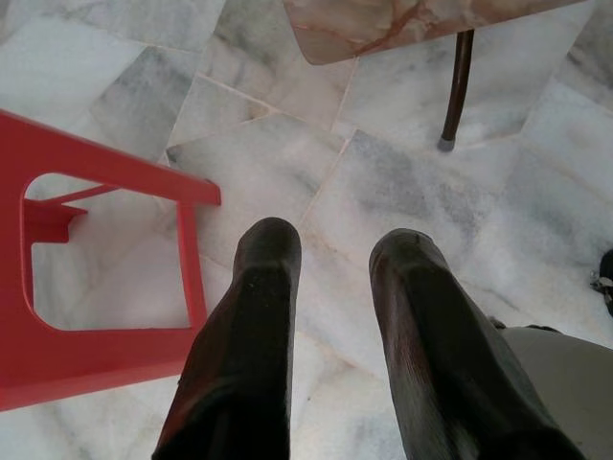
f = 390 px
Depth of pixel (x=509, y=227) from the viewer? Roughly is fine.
0.62 m.
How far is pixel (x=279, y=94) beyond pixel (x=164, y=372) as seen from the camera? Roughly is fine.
0.23 m.
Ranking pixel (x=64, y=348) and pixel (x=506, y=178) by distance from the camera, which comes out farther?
Pixel (x=506, y=178).
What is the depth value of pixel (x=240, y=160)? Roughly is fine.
0.73 m.
